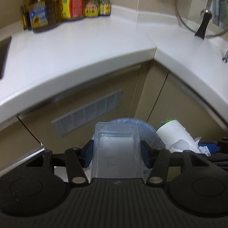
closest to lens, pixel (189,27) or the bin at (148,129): The bin at (148,129)
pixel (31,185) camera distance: 50 mm
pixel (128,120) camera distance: 445 mm
